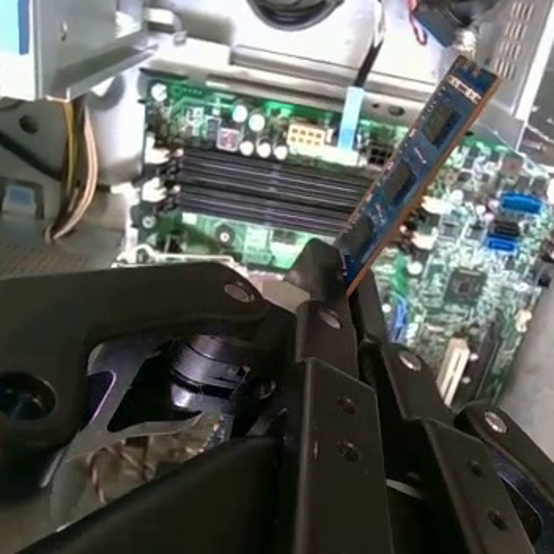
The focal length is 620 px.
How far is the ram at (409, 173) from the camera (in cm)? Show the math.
Actual size ≈ 5.3 cm
Edges: (345, 269), (480, 68)
Apparent size = √((480 - 345)² + (269 - 68)²) = 242 px
Distance from the camera = focal length · actual size / apparent size = 620 · 5.3 / 242 = 13.6 cm
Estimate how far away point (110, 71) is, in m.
0.239
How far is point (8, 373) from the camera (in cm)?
7.1
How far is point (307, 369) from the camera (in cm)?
9.8
